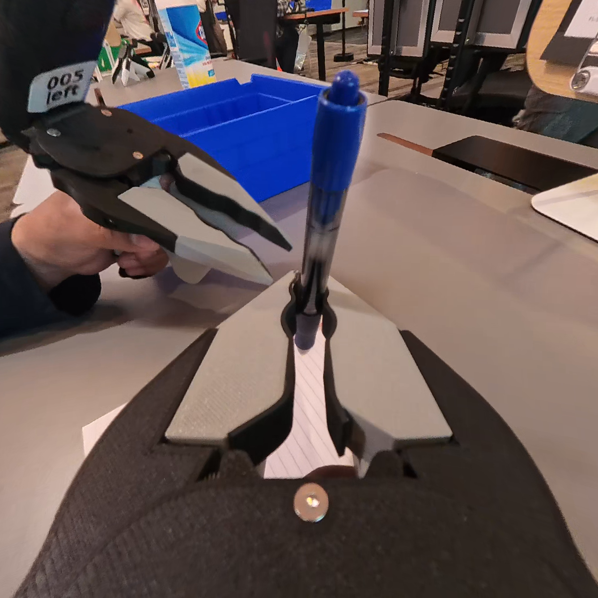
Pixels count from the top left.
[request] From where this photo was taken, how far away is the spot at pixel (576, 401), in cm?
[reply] 17.2
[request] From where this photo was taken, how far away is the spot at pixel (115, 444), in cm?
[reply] 6.4
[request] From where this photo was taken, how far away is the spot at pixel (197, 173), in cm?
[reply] 21.1
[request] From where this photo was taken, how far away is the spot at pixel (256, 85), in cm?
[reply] 48.7
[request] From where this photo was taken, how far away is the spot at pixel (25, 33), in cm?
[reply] 13.7
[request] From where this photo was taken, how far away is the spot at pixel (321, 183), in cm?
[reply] 7.2
